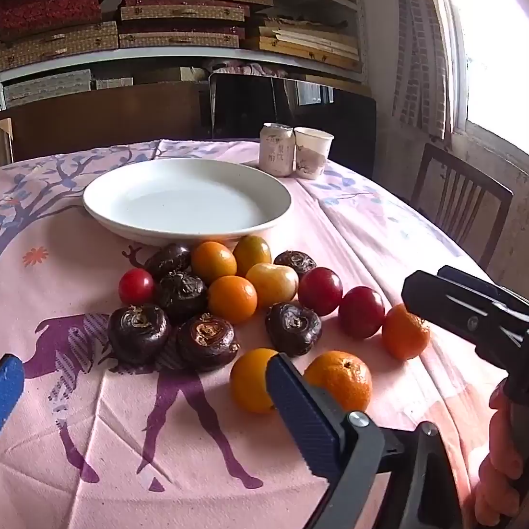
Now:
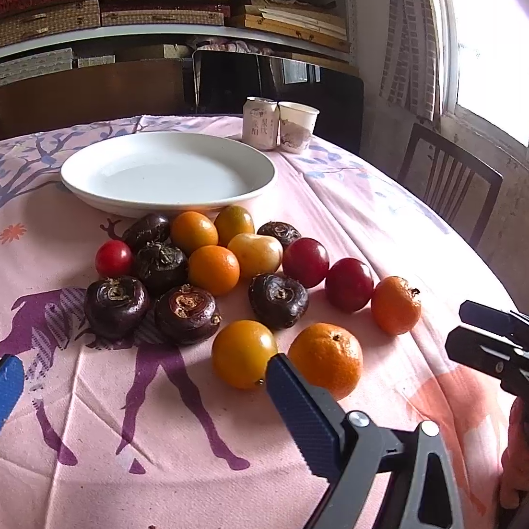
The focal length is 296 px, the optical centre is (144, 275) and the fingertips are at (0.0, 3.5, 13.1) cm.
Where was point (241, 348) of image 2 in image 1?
[257, 373]
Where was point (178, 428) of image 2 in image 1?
[196, 449]
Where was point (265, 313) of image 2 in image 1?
[281, 342]
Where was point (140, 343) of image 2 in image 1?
[161, 369]
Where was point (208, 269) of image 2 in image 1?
[227, 298]
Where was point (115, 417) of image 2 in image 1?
[136, 439]
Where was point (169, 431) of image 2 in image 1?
[188, 452]
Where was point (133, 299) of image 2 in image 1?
[155, 327]
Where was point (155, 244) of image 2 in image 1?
[176, 273]
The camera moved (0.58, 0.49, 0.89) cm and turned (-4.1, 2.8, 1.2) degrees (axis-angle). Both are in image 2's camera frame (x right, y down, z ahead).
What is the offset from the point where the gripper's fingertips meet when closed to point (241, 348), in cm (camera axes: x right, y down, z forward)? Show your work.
In image 1: (257, 373)
Lens distortion: too large to triangulate
Estimated depth ~ 14.2 cm
Right of the camera ~ 5.0 cm
Down from the camera ~ 3.7 cm
Offset = (right, down, depth) - fingertips = (5.0, 3.7, 14.2) - (0.0, 3.5, 13.1) = (5.0, 0.2, 1.1) cm
Between the fingers? no
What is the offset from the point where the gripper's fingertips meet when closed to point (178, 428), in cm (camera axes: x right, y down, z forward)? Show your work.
In image 1: (196, 449)
Lens distortion: too large to triangulate
Estimated depth ~ 13.9 cm
Right of the camera ~ 1.8 cm
Down from the camera ~ 8.0 cm
Offset = (right, down, depth) - fingertips = (1.8, 8.0, 13.9) - (0.0, 3.5, 13.1) = (1.8, 4.5, 0.8) cm
Between the fingers? no
